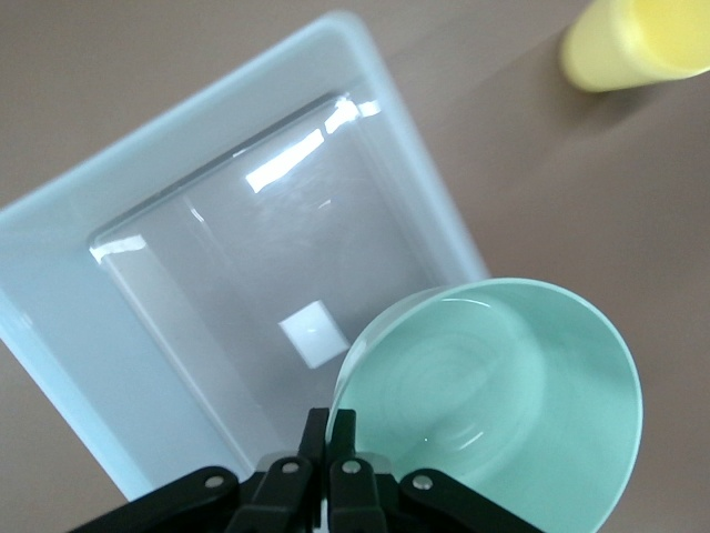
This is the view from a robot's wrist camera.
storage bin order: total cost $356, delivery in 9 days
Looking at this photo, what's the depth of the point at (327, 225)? 0.322m.
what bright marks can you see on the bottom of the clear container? shiny white light reflections
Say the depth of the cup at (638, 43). 0.232m.
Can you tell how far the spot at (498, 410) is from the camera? 0.205m.
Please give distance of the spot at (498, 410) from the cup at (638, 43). 0.211m.
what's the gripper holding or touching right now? a mint green cup
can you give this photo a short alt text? a black gripper holds a mint green cup by a clear plastic bin, with a yellow cup off in the corner.
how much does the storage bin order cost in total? $356
